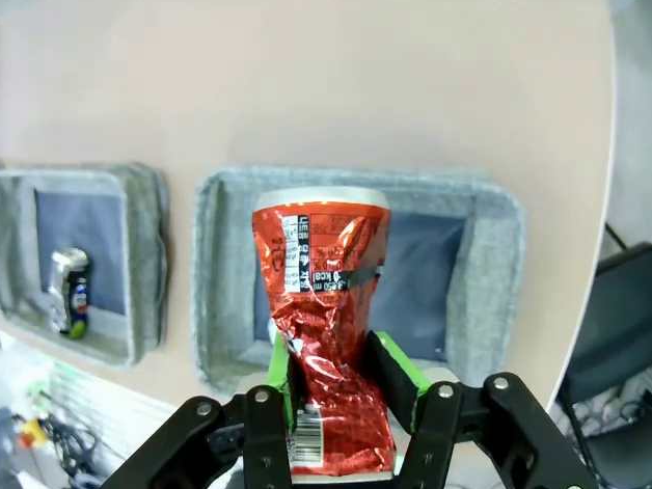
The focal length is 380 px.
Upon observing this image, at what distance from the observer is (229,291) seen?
40.0cm

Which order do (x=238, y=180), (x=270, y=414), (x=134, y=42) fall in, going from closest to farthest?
(x=270, y=414) < (x=238, y=180) < (x=134, y=42)

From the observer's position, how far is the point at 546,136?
33.3 centimetres

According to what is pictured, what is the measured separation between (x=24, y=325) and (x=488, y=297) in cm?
57.4

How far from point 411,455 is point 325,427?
5.1cm

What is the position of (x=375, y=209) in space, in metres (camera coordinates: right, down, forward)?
(0.016, -0.011, 0.120)

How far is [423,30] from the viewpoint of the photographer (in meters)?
0.333

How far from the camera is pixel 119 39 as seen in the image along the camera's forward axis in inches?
15.07

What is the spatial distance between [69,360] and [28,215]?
0.776 feet

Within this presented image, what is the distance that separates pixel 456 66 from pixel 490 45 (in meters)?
0.047

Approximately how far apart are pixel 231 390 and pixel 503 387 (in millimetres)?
305

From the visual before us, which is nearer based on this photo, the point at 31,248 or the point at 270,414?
the point at 270,414

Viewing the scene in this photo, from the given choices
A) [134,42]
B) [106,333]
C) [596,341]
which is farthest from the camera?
[596,341]

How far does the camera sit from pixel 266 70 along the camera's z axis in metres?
0.365

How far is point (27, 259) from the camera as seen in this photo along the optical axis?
1.482 ft

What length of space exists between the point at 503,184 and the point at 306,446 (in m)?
0.321

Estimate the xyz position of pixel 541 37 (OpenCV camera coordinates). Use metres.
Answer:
(0.226, -0.218, 0.313)

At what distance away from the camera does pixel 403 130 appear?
1.168 feet

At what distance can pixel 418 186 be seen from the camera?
1.013 feet

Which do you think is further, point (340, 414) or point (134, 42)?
point (134, 42)

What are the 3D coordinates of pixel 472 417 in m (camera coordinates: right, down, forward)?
(0.043, 0.051, 0.099)

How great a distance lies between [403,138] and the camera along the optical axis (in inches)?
14.08
